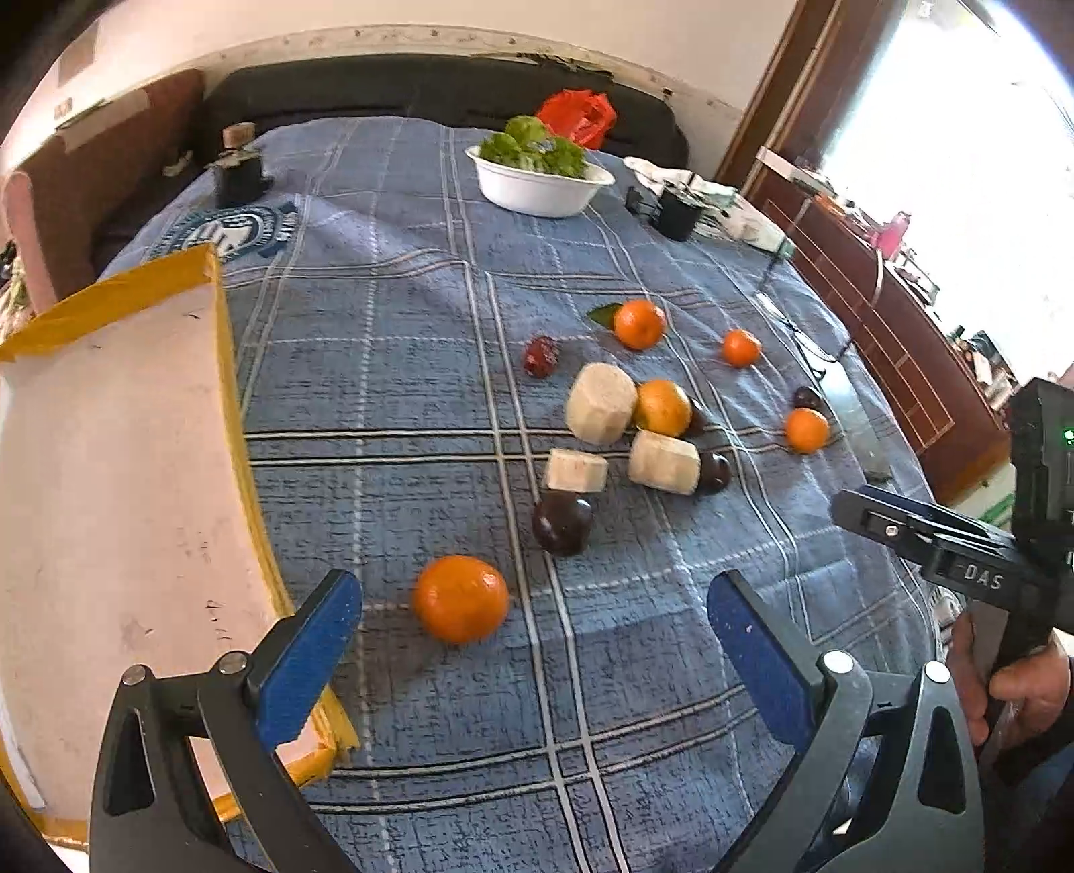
Query: If a divider were set up midway between the small citrus fruit at (807, 428) and the small orange at (460, 602), which compartment would the small citrus fruit at (807, 428) end up in, from the camera's view: right or left?
Result: right
Query: Scrolling through this picture from its lower end, which of the small citrus fruit at (807, 428) or the small orange at (460, 602) do you come across first?
Result: the small orange
Query: Advising a photographer using on-camera flash on two matching objects: which risks being overexposed, the small orange at (460, 602) or the small citrus fruit at (807, 428)?
Result: the small orange
Query: Suppose the picture is shown in a mirror. Does the small citrus fruit at (807, 428) then appear on the right?
Result: no
Query: If a depth map placed the small citrus fruit at (807, 428) at the distance where the small orange at (460, 602) really is, would the mapped distance for the small citrus fruit at (807, 428) be too high or too low?
Result: too low
